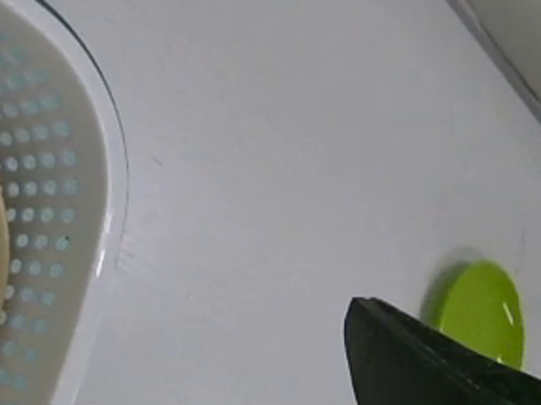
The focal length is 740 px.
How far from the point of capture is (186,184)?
0.430m

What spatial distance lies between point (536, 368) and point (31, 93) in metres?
0.638

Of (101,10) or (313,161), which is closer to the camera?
(101,10)

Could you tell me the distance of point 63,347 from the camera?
0.272 metres

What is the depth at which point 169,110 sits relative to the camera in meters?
0.421

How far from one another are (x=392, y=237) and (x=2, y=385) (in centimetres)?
36.6

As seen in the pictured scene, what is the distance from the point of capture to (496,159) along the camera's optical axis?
0.711m

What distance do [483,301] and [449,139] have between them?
0.481ft

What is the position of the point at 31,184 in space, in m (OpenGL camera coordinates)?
(-0.101, 0.008, -0.304)

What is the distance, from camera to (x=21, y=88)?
28.3 cm

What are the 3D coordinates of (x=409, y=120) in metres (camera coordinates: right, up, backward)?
(0.106, 0.064, -0.604)

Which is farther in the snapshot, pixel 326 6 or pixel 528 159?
pixel 528 159

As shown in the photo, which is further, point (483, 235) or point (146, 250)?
point (483, 235)

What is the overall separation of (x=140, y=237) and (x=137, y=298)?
3.3 cm

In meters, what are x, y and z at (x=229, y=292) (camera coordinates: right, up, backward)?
(-0.026, -0.055, -0.454)

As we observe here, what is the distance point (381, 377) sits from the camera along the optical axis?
13.3 centimetres

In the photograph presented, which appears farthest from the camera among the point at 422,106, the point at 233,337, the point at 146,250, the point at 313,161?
the point at 422,106

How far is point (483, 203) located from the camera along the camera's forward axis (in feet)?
2.270

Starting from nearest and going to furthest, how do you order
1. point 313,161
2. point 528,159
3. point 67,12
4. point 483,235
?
point 67,12 < point 313,161 < point 483,235 < point 528,159

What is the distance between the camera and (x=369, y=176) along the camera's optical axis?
22.19 inches

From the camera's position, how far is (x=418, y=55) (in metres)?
0.617

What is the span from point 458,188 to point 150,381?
1.169ft

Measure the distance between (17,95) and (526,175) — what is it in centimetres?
58.2
